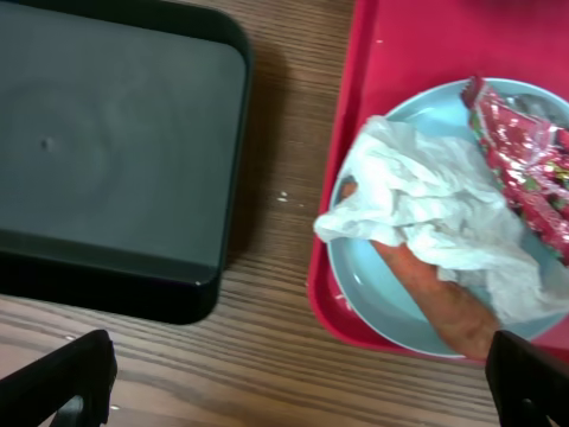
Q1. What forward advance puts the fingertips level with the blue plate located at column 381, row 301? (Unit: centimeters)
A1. 14.6 centimeters.

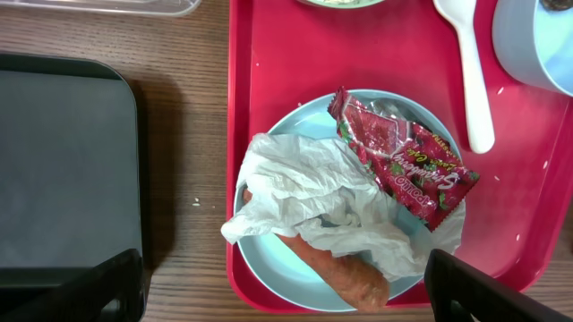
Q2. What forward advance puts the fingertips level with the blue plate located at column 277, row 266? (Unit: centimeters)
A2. 10.9 centimeters.

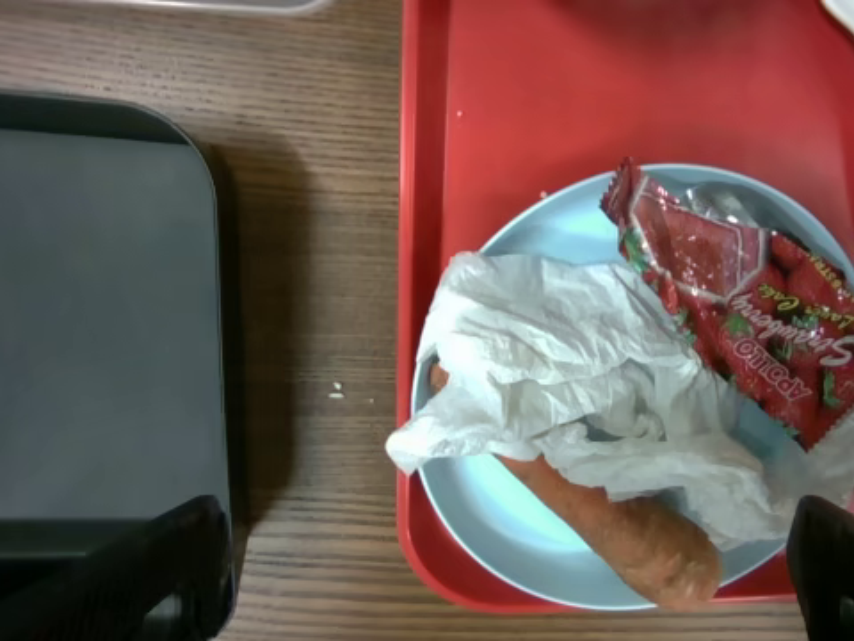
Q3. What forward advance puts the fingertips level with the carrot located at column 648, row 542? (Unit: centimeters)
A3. 9.1 centimeters.

